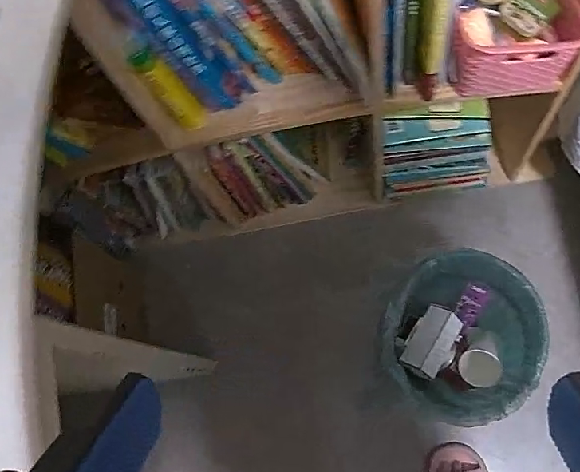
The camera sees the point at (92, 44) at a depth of forty-five centimetres.
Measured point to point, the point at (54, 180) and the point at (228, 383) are fifty centimetres apart.
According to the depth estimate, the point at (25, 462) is twenty centimetres from the camera.
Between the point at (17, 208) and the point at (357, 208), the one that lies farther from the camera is the point at (357, 208).
